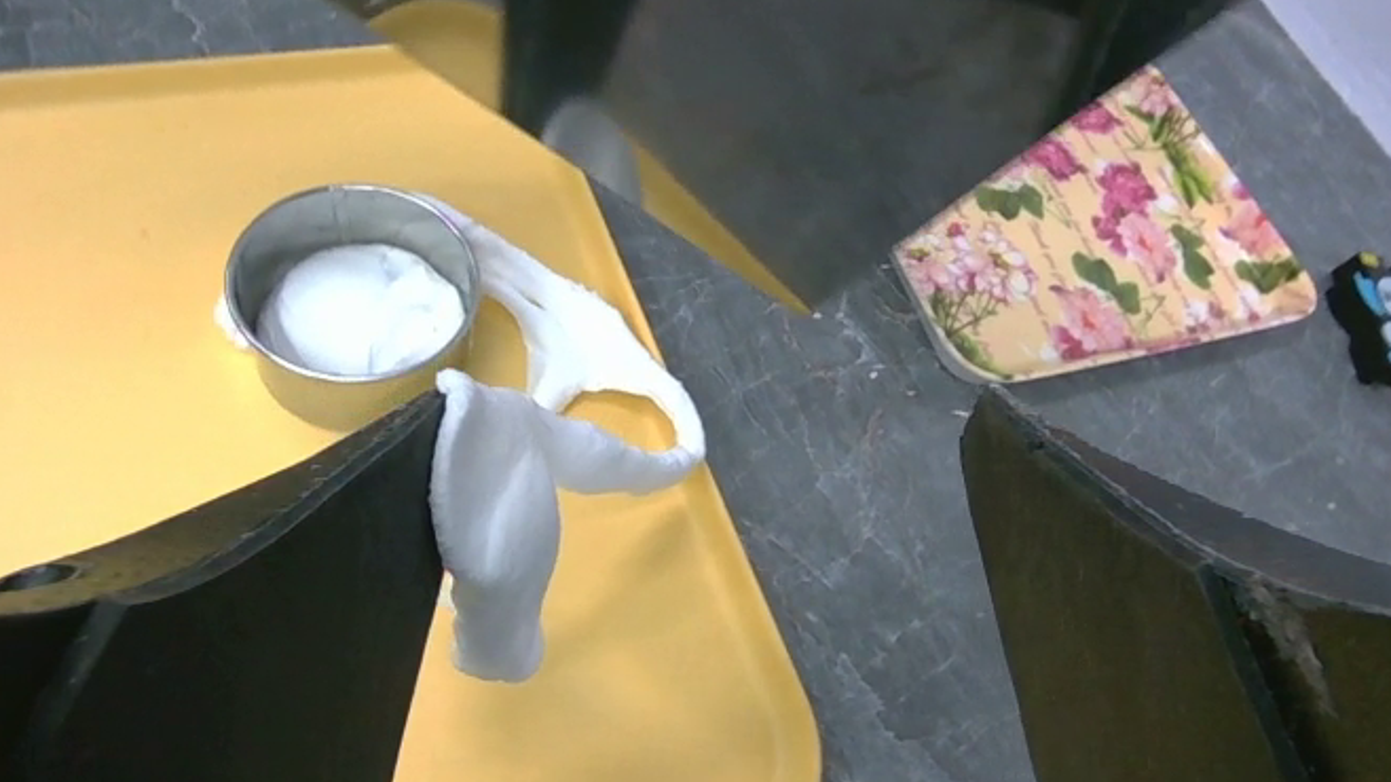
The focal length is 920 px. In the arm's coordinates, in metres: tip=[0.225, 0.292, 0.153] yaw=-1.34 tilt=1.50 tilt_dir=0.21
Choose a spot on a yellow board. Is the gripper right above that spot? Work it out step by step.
Yellow board: at (49, 406)
Where the gripper would land: (572, 636)
Error right in the image ≈ -0.154 m
Error up in the image ≈ 0.052 m
Image right, in the arm's axes = (cos(yaw), sin(yaw)) = (cos(-1.34), sin(-1.34)) = (0.229, -0.973)
Image up, in the arm's axes = (-sin(yaw), cos(yaw)) = (0.973, 0.229)
Move = error right * image right + error up * image up = -0.154 * (0.229, -0.973) + 0.052 * (0.973, 0.229) = (0.015, 0.162) m
Goal = tip + move = (0.225, 0.292) + (0.015, 0.162) = (0.240, 0.454) m
Distance to move = sqrt(0.015^2 + 0.162^2) = 0.163 m
Lined up (within 0.02 m)? 0.163 >= 0.02, so no
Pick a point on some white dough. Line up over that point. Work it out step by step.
White dough: at (360, 318)
Where the gripper would land: (572, 636)
Error right in the image ≈ -0.076 m
Error up in the image ≈ 0.086 m
Image right, in the arm's axes = (cos(yaw), sin(yaw)) = (cos(-1.34), sin(-1.34)) = (0.229, -0.973)
Image up, in the arm's axes = (-sin(yaw), cos(yaw)) = (0.973, 0.229)
Move = error right * image right + error up * image up = -0.076 * (0.229, -0.973) + 0.086 * (0.973, 0.229) = (0.066, 0.094) m
Goal = tip + move = (0.225, 0.292) + (0.066, 0.094) = (0.291, 0.386) m
Distance to move = sqrt(0.066^2 + 0.094^2) = 0.115 m
Lined up before moving (within 0.02 m)? 0.115 >= 0.02, so no
